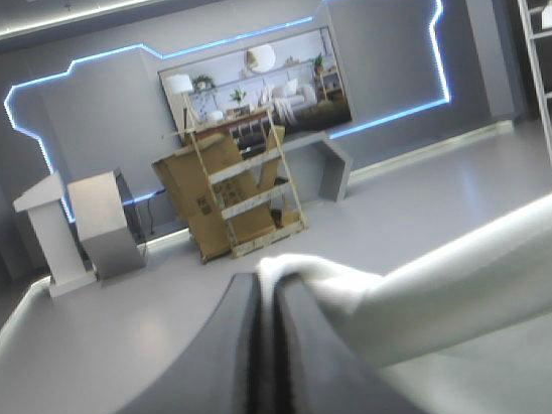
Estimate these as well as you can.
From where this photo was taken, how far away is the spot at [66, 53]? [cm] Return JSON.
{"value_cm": 496.3}
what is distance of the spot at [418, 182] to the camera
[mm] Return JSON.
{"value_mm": 4912}
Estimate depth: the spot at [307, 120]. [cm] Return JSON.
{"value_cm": 561.8}
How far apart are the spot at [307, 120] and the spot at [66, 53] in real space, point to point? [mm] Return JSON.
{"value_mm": 2632}
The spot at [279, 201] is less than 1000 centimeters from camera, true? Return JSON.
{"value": true}
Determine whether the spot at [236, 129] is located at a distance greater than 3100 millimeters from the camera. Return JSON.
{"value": true}
